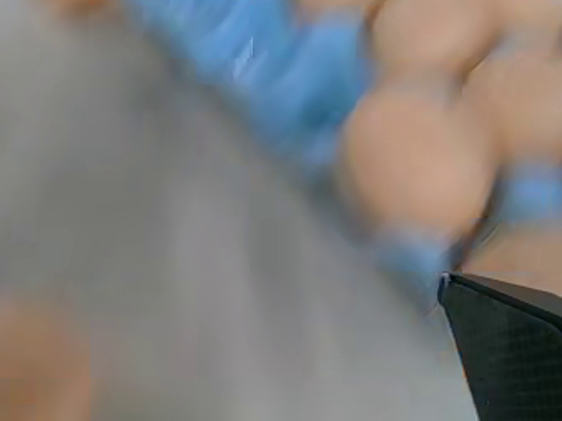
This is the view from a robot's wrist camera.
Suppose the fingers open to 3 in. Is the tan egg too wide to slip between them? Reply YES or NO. NO
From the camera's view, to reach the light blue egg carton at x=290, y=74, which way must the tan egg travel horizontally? left
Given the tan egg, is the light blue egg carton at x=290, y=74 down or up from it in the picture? up
